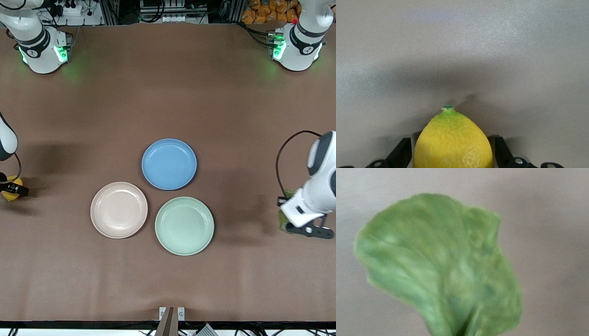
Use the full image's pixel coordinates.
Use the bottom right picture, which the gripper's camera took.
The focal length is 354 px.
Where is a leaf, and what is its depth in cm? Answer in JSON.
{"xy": [440, 278], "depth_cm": 13.5}
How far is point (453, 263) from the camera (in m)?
0.136
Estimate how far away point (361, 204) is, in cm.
24.9
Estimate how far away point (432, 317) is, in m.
0.135
